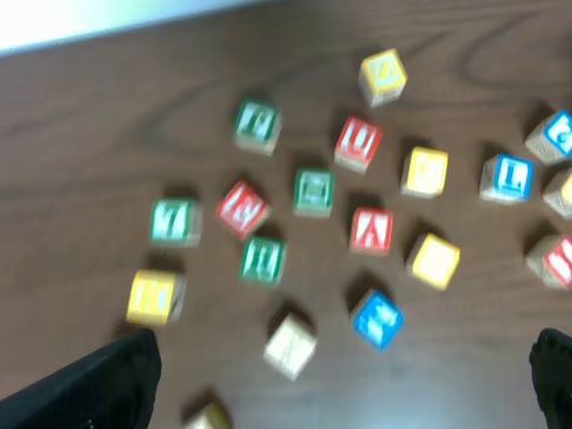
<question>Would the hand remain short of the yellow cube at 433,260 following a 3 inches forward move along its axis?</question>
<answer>Yes.</answer>
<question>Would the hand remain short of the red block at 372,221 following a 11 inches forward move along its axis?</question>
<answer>No.</answer>
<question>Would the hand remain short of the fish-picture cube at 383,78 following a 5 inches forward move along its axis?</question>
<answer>Yes.</answer>
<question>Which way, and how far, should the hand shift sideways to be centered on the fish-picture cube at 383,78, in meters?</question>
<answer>Around 0.034 meters right.</answer>
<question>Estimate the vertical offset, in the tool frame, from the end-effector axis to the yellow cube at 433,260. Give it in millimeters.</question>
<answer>Go 94 millimeters down.</answer>
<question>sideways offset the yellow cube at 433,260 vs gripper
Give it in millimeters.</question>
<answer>That's 72 millimeters right.</answer>
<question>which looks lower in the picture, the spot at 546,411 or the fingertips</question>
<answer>In the picture, the spot at 546,411 appears lower than the fingertips.</answer>
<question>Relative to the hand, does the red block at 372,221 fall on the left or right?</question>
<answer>Right, judging by the image.</answer>
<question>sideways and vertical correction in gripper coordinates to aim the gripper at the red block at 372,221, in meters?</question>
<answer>Move the gripper 0.024 meters right and 0.066 meters down.</answer>
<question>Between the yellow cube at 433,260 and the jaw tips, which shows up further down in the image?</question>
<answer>The jaw tips are further down in the image.</answer>
